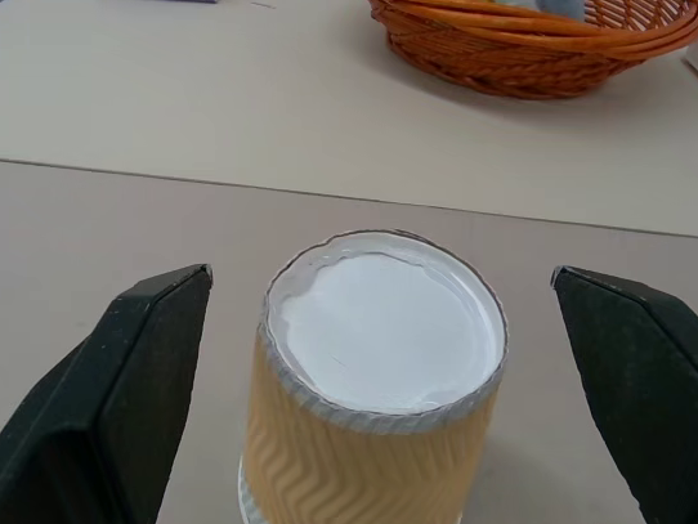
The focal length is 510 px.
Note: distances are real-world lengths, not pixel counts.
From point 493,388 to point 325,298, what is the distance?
42mm

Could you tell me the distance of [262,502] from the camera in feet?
0.449

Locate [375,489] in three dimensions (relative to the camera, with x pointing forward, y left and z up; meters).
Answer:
(0.113, -0.006, -0.050)

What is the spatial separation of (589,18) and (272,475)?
50.4 cm

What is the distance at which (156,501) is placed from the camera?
0.074 metres

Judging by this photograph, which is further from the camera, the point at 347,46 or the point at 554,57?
the point at 347,46

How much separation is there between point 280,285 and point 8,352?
0.137 metres

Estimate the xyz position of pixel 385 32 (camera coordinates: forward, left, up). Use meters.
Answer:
(0.452, -0.033, 0.206)

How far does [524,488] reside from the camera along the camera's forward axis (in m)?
0.169

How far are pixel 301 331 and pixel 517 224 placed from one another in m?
0.195

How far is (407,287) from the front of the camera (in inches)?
4.81

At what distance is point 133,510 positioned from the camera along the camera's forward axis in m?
0.066

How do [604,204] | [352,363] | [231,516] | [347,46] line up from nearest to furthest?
[352,363], [231,516], [604,204], [347,46]

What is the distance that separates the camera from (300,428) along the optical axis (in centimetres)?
11.0

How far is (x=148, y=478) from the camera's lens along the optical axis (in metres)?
0.071

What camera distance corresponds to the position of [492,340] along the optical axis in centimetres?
11.4

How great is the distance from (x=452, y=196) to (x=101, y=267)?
0.186 metres

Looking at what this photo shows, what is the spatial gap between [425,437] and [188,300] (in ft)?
0.179

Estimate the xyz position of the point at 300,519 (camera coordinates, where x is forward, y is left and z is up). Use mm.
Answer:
(125, 12, -63)

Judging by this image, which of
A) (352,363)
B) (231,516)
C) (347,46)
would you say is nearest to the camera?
(352,363)

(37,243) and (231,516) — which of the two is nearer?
(231,516)

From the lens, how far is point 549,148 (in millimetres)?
336
